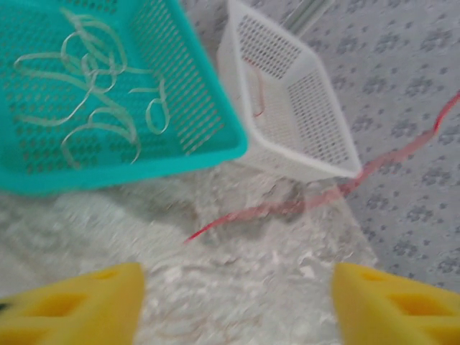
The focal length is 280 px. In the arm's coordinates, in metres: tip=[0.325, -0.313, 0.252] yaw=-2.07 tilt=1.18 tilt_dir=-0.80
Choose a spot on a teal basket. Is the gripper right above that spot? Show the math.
Teal basket: pixel (203, 136)
Going straight down, the gripper lands at: (83, 341)
Offset right in the picture ≈ 0.071 m
Offset up in the picture ≈ 0.242 m
Picture right, in the arm's axes = (cos(yaw), sin(yaw)) = (cos(-2.07), sin(-2.07)) = (-0.479, -0.878)
Picture up, in the arm's axes = (-sin(yaw), cos(yaw)) = (0.878, -0.479)
Move = offset right · picture right + offset up · picture up = 0.071 · (-0.479, -0.878) + 0.242 · (0.878, -0.479) = (0.178, -0.178) m
New position = tip + move = (0.325, -0.313) + (0.178, -0.178) = (0.503, -0.491) m
Distance to move = √(0.178² + (-0.178)²) = 0.252 m
Lined up (within 0.02 m)? 0.252 ≥ 0.02, so no
